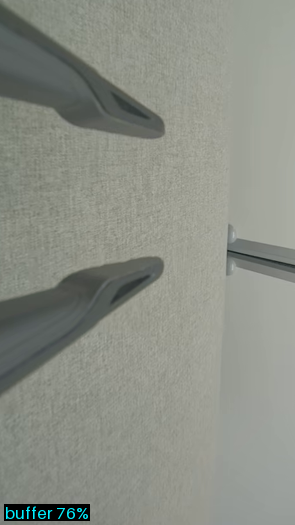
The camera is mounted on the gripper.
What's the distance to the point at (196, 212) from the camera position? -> 26.6 centimetres.
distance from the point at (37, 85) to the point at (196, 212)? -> The distance is about 21.3 centimetres.
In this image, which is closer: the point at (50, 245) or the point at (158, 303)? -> I'd say the point at (50, 245).
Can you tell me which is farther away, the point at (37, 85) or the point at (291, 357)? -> The point at (291, 357).
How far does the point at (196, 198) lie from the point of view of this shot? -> About 26.2 centimetres from the camera.
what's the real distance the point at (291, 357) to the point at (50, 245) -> Approximately 59.9 centimetres.
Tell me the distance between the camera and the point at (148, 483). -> It's roughly 28.8 centimetres from the lens.
